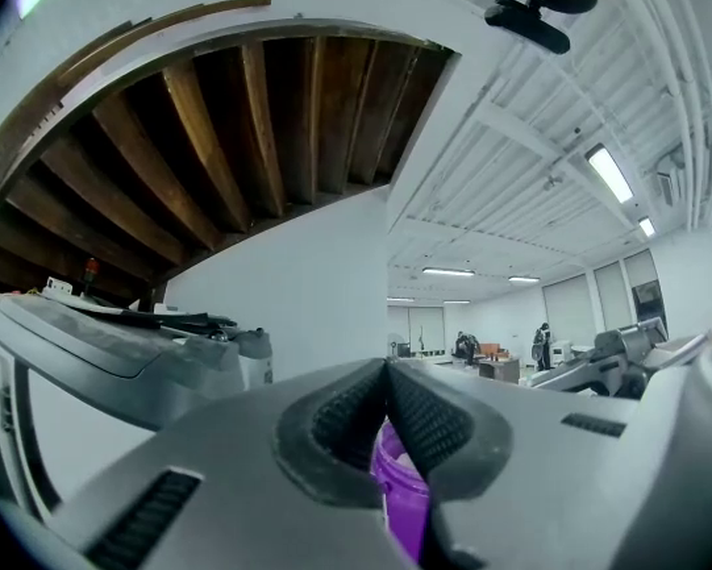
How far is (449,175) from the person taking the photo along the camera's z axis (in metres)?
1.679

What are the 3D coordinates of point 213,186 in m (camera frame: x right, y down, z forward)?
(-0.760, -0.492, 0.866)

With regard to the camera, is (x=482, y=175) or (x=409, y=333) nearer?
(x=482, y=175)

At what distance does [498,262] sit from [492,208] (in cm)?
207.9

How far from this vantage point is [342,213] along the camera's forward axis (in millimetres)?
1635

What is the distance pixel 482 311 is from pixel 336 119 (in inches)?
252.66

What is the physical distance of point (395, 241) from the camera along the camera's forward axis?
10.324 ft

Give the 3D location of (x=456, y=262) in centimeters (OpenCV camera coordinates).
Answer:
(207.4, -44.2, 378.8)

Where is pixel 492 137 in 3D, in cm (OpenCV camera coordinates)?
(111.8, -121.8, 114.8)

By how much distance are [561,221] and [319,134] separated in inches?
138.75

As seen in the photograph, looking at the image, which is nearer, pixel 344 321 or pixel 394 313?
pixel 344 321

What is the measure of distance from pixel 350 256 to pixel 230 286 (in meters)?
0.939

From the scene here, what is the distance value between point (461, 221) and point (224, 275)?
2.823 metres

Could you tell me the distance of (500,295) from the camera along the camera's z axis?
17.027ft

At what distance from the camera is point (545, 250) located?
9.450 ft

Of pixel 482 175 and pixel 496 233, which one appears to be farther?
pixel 496 233

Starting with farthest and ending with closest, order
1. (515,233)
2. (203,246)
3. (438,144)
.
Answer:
(515,233)
(203,246)
(438,144)

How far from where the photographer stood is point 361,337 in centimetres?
155.3

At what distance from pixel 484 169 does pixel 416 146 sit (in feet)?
2.982

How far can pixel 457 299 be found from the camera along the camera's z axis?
4941 mm

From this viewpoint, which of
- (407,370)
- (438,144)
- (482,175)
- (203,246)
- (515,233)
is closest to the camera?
(407,370)

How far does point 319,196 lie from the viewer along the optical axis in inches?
61.24

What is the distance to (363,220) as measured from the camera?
1683 mm
